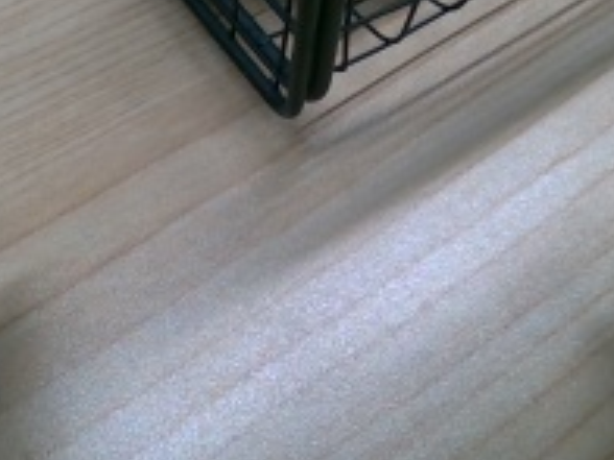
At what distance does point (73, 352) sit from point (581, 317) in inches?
3.01

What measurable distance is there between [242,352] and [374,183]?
0.036 metres

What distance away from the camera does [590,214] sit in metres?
0.115

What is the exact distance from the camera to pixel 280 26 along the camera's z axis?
0.414 ft

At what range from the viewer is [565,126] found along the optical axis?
0.122 meters

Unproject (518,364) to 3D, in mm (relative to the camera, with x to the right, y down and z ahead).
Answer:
(31, 20, 103)

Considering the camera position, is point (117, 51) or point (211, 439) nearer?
point (211, 439)

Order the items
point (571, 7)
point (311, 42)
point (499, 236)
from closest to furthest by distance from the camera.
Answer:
1. point (311, 42)
2. point (499, 236)
3. point (571, 7)

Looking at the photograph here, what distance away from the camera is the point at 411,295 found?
0.107 metres

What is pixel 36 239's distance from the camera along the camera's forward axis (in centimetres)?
10.5

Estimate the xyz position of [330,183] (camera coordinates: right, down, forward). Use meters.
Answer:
(0.004, -0.008, 0.114)

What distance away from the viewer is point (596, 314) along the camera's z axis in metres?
0.108

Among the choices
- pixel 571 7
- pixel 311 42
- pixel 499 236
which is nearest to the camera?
pixel 311 42

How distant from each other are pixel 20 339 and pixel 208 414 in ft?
0.100

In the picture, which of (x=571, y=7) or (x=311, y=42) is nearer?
(x=311, y=42)

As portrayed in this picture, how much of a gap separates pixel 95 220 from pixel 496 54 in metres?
0.078

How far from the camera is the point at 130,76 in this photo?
0.120 m

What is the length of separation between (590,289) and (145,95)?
80 millimetres

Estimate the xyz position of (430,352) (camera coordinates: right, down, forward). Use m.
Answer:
(0.018, 0.018, 0.103)

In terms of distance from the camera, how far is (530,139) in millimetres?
121

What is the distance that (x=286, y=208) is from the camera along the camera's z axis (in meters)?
0.111

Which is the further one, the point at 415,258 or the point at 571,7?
the point at 571,7

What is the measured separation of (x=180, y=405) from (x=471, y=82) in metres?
0.076
